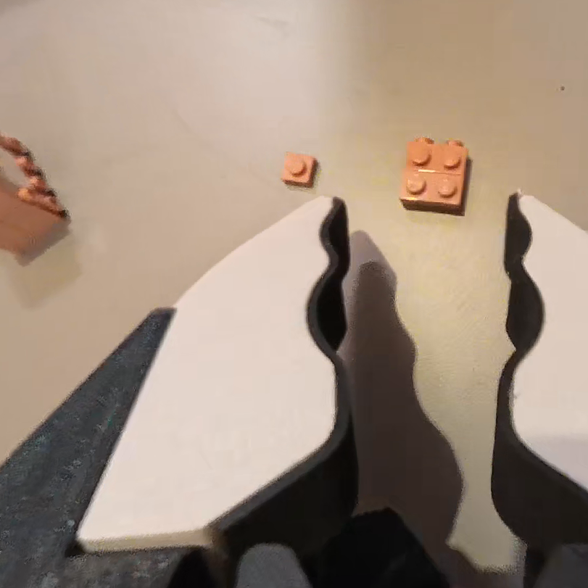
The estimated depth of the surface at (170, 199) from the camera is 7.0 in.
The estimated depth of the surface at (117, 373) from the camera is 3.5 in.
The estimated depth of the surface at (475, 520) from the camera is 5.3 in.
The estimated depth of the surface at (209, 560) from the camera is 2.7 in.
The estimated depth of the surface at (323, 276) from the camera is 4.0 in.
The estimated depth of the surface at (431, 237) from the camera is 5.9 in.
